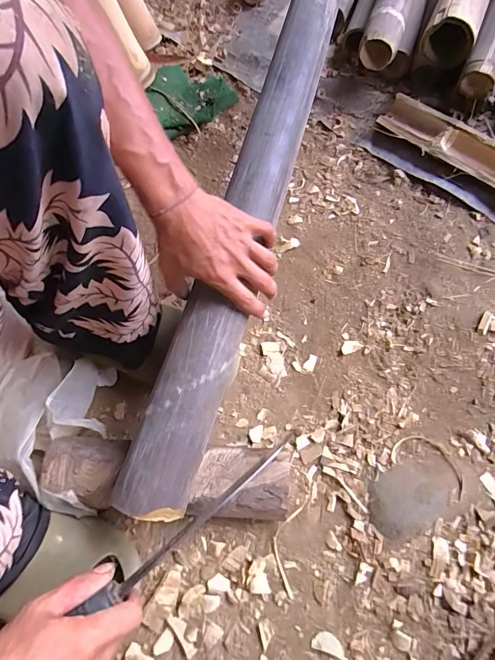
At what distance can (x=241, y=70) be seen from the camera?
0.685 m

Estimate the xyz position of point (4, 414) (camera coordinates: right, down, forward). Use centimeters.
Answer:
(-28.6, 9.4, 49.3)

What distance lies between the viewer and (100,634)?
1.081 ft

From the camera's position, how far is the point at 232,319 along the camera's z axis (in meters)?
0.409

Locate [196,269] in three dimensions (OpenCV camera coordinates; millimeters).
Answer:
(-49, -62, 370)

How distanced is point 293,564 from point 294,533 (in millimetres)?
30

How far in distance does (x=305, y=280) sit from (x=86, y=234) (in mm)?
353

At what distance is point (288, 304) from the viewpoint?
1.807 ft

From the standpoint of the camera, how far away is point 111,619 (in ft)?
1.120

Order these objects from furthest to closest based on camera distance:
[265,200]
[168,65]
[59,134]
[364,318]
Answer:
[168,65]
[364,318]
[265,200]
[59,134]

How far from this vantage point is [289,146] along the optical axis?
0.441 meters

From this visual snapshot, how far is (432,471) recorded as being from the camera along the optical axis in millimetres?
458

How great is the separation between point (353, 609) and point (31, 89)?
533mm

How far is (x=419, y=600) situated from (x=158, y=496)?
30.5cm

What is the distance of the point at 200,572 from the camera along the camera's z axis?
0.468 metres

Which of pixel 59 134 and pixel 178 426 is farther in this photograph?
pixel 178 426

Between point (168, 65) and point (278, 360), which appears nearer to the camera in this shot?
point (278, 360)

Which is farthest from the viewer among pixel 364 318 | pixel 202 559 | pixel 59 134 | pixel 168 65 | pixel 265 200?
pixel 168 65

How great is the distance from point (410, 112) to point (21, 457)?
2.390 ft

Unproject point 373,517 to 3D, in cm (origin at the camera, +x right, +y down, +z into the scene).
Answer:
(14.6, 20.9, 45.2)

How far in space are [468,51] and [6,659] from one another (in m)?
0.850

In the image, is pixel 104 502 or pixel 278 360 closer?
pixel 104 502

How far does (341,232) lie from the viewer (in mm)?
578
